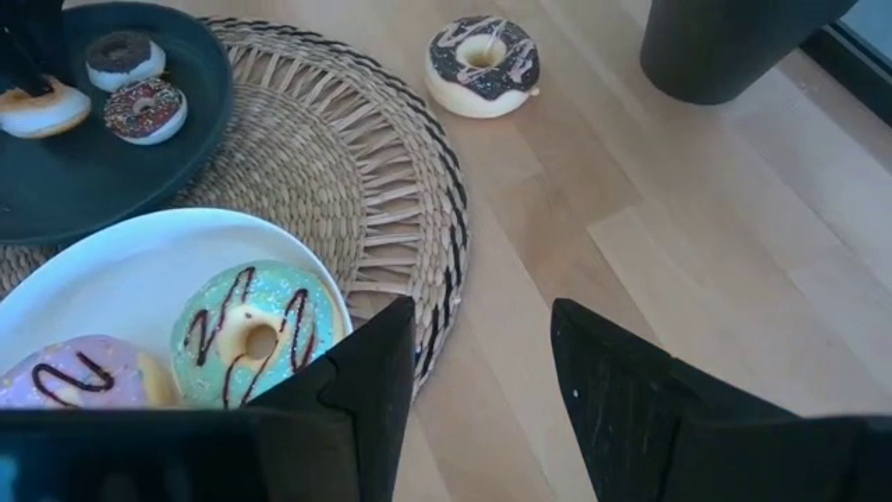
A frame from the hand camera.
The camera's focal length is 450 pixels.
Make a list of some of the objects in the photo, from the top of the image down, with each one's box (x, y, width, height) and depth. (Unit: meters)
- black pot: [641, 0, 216, 105], 0.289 m
- dark green plate: [0, 3, 233, 241], 0.283 m
- small chocolate donut: [426, 15, 115, 102], 0.315 m
- woven placemat: [0, 18, 470, 371], 0.306 m
- small chocolate donut: [85, 31, 81, 61], 0.306 m
- small chocolate donut: [103, 78, 85, 67], 0.284 m
- white plate: [0, 208, 353, 163], 0.255 m
- turquoise donut: [170, 261, 176, 148], 0.205 m
- purple donut: [0, 335, 176, 74], 0.204 m

